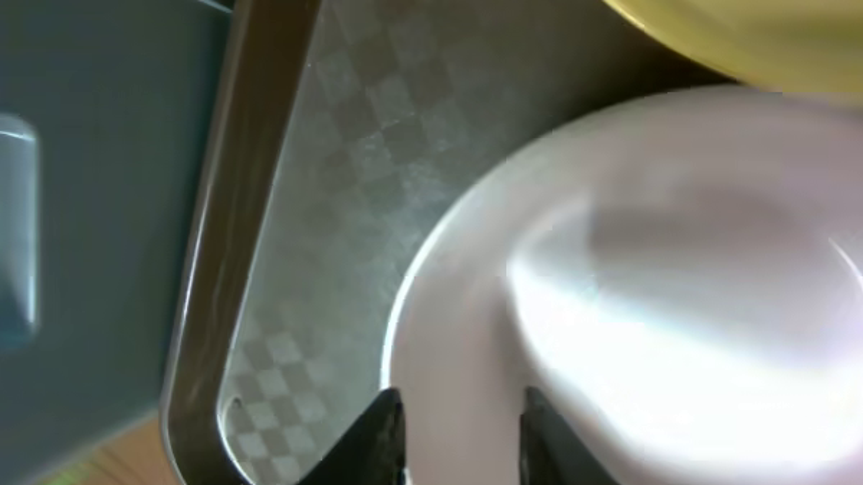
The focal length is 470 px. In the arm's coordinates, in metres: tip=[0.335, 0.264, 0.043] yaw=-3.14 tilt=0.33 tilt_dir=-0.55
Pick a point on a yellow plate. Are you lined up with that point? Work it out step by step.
Yellow plate: at (842, 58)
Spot straight below the gripper: (492, 353)
Error right in the image ≈ 0.070 m
Error up in the image ≈ 0.074 m
Image right, in the arm's axes = (cos(yaw), sin(yaw)) = (cos(-3.14), sin(-3.14)) = (-1.000, -0.002)
Image up, in the arm's axes = (-sin(yaw), cos(yaw)) = (0.002, -1.000)
Move = error right × image right + error up × image up = 0.070 × (-1.000, -0.002) + 0.074 × (0.002, -1.000) = (-0.070, -0.074) m
Goal = tip + move = (0.335, 0.264) + (-0.070, -0.074) = (0.265, 0.190) m
Distance to move = √((-0.070)² + (-0.074)²) = 0.102 m
Lined up (within 0.02 m)? 0.102 ≥ 0.02, so no
